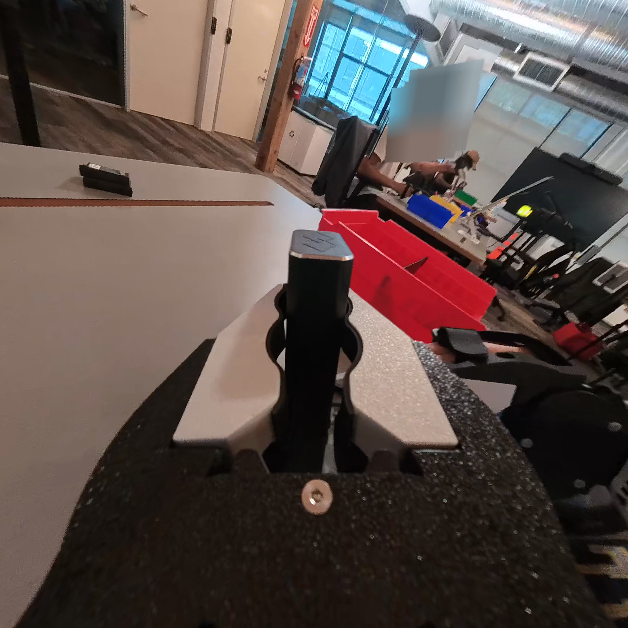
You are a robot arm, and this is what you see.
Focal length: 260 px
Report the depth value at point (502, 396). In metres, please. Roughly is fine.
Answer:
Approximately 0.15 m.
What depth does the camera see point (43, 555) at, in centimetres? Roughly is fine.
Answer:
Approximately 13 cm.
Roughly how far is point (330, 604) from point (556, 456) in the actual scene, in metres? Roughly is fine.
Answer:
Approximately 0.18 m.
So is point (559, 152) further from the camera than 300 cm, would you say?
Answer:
Yes.
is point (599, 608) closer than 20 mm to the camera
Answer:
No.
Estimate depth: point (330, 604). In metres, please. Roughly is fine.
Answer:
Approximately 0.04 m.
